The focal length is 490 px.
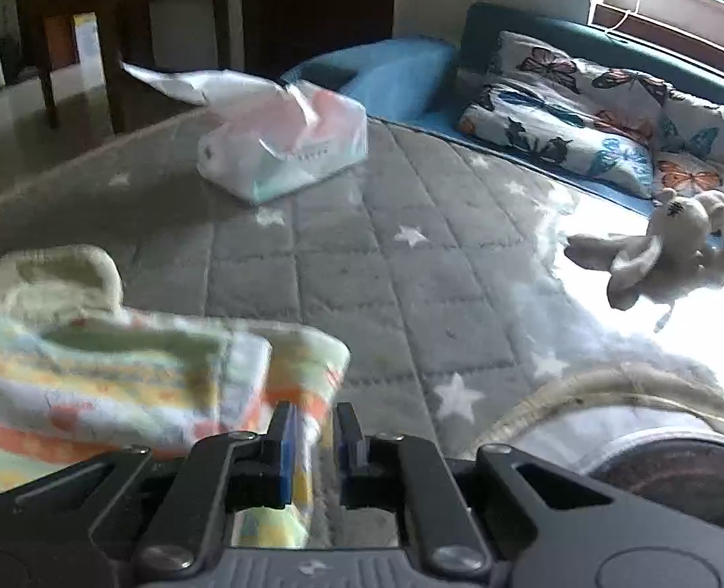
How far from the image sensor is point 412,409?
22.7 centimetres

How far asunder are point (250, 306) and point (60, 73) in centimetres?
398.0

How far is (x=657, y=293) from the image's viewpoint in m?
0.313

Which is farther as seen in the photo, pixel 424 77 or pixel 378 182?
pixel 424 77

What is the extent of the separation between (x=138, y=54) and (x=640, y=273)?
3087mm

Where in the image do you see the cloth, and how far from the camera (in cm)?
(0, 386), 18.2 cm

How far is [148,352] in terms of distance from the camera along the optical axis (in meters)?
0.217

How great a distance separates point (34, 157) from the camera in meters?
2.035

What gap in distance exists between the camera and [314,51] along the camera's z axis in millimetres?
2216

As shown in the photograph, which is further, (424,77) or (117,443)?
(424,77)

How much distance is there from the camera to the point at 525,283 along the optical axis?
309mm

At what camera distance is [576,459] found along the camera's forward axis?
0.210 metres

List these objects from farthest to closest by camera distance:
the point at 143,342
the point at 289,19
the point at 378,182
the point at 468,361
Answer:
the point at 289,19 → the point at 378,182 → the point at 468,361 → the point at 143,342

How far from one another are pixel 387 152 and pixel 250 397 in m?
0.310

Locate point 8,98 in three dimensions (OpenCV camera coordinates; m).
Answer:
(-2.695, -1.544, 2.891)

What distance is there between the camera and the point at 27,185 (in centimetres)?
38.0

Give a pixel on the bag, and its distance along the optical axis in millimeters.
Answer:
(286, 147), 353 millimeters

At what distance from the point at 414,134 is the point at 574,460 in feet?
1.221

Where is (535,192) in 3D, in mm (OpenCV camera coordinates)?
(153, -88, 410)
